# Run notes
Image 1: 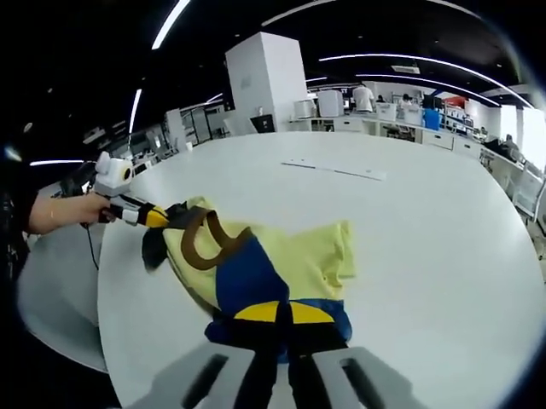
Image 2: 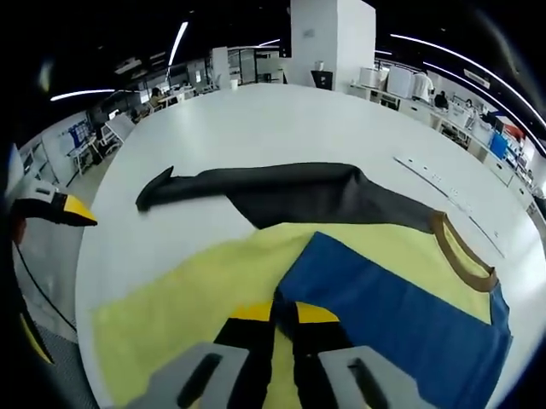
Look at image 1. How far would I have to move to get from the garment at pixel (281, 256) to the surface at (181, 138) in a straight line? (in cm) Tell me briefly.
Looks like 654.0 centimeters.
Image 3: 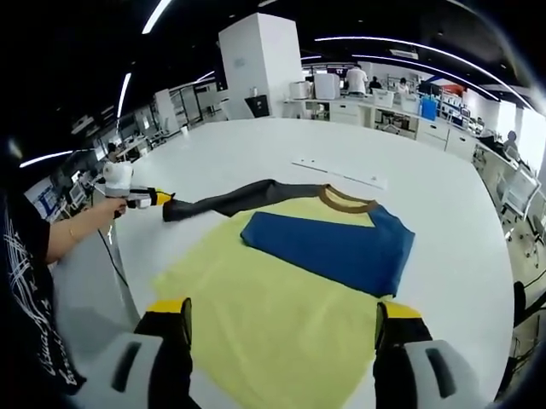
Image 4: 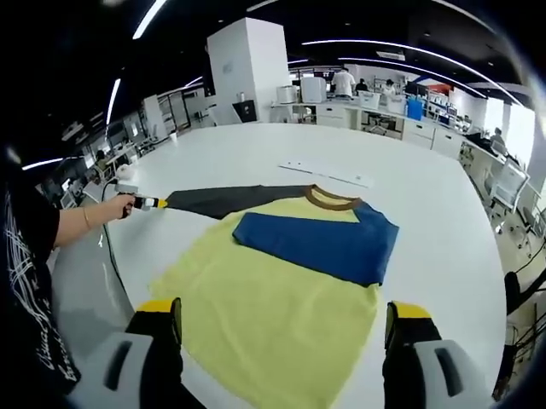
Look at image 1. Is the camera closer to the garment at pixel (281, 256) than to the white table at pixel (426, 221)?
Yes
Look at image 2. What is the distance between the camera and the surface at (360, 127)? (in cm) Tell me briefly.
Maybe 37.6 centimeters.
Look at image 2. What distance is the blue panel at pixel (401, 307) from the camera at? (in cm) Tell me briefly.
Approximately 10.5 centimeters.
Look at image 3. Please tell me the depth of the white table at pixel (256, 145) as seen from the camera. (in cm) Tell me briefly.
Roughly 73.5 centimeters.
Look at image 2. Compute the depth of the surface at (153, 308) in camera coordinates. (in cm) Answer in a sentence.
That's 11.0 centimeters.
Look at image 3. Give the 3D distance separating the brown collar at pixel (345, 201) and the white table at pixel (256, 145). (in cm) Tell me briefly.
Looks like 52.1 centimeters.
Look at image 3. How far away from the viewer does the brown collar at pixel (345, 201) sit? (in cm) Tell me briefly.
Depth: 37.6 centimeters.
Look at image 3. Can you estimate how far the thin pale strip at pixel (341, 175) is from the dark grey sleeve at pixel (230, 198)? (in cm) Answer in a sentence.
It comes to 30.1 centimeters.
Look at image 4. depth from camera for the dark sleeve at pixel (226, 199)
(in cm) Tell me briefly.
Estimated at 45.2 centimeters.
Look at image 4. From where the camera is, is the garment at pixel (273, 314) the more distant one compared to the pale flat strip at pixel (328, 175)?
No
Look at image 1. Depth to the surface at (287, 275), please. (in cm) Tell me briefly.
16.1 centimeters from the camera.
